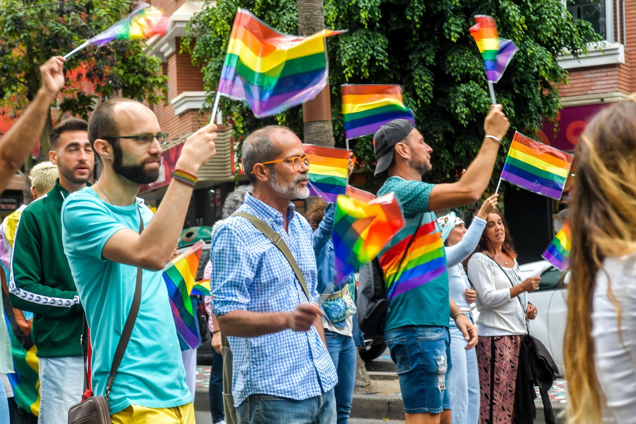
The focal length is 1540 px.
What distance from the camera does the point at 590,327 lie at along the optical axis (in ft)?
11.8

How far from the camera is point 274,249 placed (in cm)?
654

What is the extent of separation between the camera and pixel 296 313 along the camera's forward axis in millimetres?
5621

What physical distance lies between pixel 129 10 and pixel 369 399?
1964cm

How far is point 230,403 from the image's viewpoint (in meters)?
9.99

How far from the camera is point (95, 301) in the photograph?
5863 mm

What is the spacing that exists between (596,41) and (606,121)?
25880 millimetres

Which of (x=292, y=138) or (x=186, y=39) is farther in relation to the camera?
(x=186, y=39)

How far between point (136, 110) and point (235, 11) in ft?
73.3

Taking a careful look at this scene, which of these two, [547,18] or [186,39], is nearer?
[547,18]

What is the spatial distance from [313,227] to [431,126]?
14.1 m

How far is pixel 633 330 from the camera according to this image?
3365 millimetres

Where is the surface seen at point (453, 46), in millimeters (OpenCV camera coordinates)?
(2226, -2717, 25250)

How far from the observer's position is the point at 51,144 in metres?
8.53

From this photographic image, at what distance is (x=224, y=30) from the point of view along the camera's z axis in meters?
27.8

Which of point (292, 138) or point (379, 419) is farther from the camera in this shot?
point (379, 419)

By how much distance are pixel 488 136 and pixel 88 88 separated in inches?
1859

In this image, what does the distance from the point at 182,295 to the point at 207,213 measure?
37814 millimetres

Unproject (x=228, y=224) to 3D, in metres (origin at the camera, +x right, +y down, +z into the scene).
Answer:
(-0.38, 0.05, 6.54)

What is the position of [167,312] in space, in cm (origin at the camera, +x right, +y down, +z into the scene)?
(-60, 41, 618)

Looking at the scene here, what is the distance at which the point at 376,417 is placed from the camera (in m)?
16.4

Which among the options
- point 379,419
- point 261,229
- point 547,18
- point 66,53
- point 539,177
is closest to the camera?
point 261,229

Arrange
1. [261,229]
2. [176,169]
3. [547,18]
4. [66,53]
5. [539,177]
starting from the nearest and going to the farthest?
1. [176,169]
2. [261,229]
3. [539,177]
4. [547,18]
5. [66,53]
